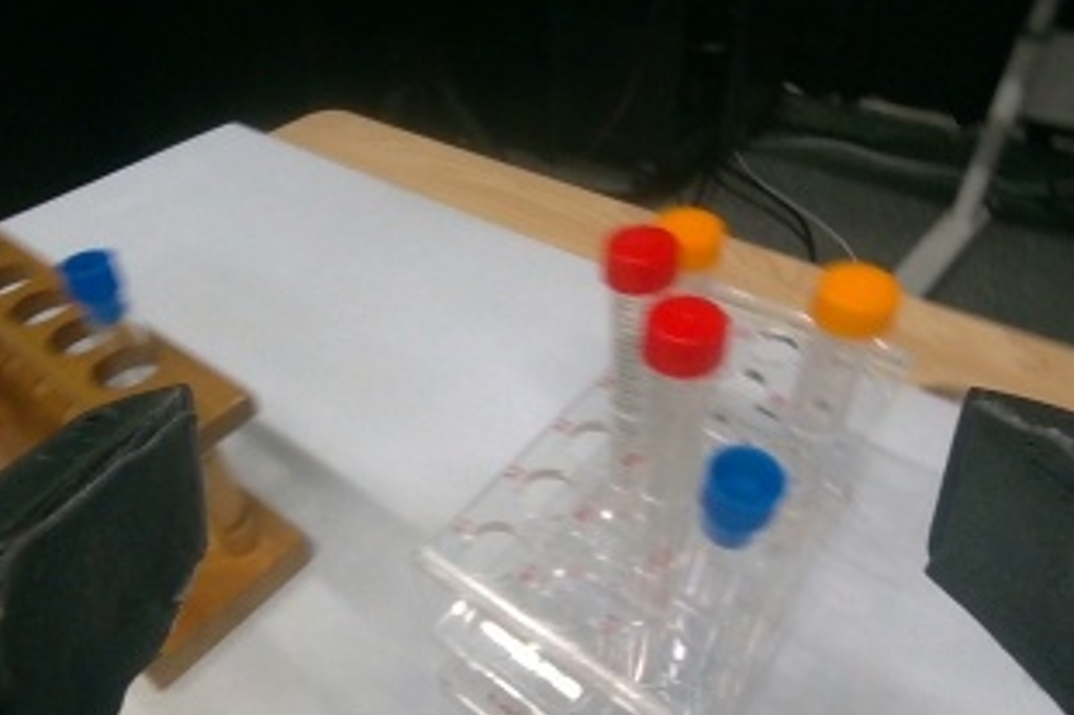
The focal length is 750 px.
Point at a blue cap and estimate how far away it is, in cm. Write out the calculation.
Position in the image: (740, 485)
Endpoints: (716, 539), (760, 450)
Size in pixels = sqrt((760 - 716)**2 + (539 - 450)**2) = 99 px
Physical size ~ 2.2 cm
Distance = focal length * physical size / size in pixels = 750 * 2.2 / 99 = 16.7 cm
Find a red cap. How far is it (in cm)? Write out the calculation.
Position in the image: (682, 343)
Endpoints: (680, 378), (691, 299)
Size in pixels = sqrt((691 - 680)**2 + (378 - 299)**2) = 80 px
Physical size ~ 1.9 cm
Distance = focal length * physical size / size in pixels = 750 * 1.9 / 80 = 17.8 cm
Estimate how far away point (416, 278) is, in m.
0.426
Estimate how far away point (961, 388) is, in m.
0.361
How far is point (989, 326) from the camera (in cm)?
39.4
